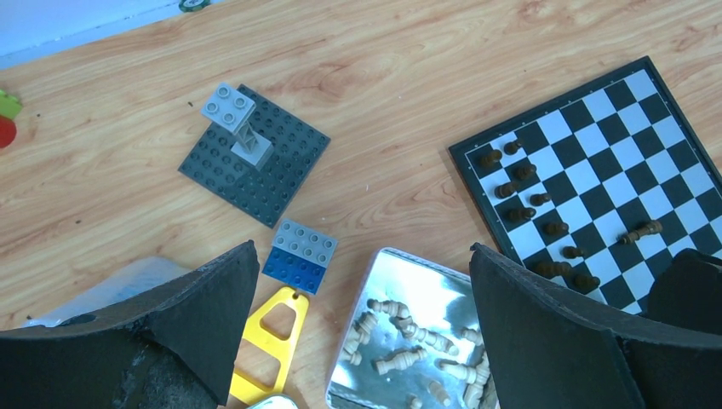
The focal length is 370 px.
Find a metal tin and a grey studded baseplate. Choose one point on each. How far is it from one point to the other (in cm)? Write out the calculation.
Metal tin: at (409, 280), depth ~ 42.9 cm
Grey studded baseplate: at (259, 191), depth ~ 42.5 cm
Difference across the image ~ 20.3 cm
Depth difference = 42.9 - 42.5 = 0.4 cm
Distance = sqrt(difference across the image**2 + depth difference**2) = sqrt(20.3**2 + 0.4**2) = 20.3 cm
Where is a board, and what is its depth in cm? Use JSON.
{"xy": [627, 174], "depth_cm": 46.2}
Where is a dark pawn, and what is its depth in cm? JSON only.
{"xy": [492, 158], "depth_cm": 41.7}
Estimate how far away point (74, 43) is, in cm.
43.7
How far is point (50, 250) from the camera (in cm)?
39.9
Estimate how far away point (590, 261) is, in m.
0.439
